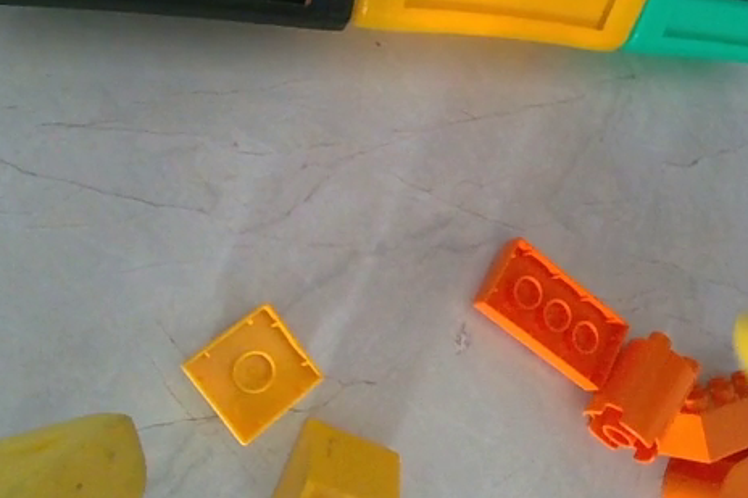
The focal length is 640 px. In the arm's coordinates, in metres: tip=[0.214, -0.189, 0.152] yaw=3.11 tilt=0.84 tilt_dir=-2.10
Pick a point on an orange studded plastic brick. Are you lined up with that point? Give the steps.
Orange studded plastic brick: at (252, 373)
Where the gripper would land, going straight down: (271, 409)
Gap right in the image: about -0.005 m
Gap up in the image: about 0.011 m
Image right, in the arm's axes = (cos(yaw), sin(yaw)) = (cos(3.11), sin(3.11)) = (-1.000, 0.032)
Image up, in the arm's axes = (-sin(yaw), cos(yaw)) = (-0.032, -1.000)
Move = gap right * image right + gap up * image up = -0.005 * (-1.000, 0.032) + 0.011 * (-0.032, -1.000) = (0.005, -0.011) m
Target = tip + move = (0.214, -0.189) + (0.005, -0.011) = (0.219, -0.200) m
Length of the move = sqrt(0.005^2 + (-0.011)^2) = 0.012 m
Lined up (within 0.02 m)? 0.012 < 0.02, so yes
